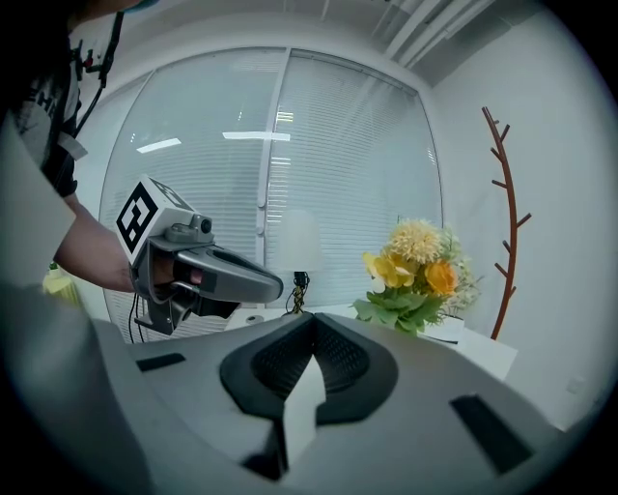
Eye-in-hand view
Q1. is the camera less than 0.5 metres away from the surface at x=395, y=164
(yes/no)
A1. No

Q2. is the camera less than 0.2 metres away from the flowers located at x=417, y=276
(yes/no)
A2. Yes

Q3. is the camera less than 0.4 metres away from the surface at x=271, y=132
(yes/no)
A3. No

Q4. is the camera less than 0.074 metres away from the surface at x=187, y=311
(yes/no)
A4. No

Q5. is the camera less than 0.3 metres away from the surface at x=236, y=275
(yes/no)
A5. Yes

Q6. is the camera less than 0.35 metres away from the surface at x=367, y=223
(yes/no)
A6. No

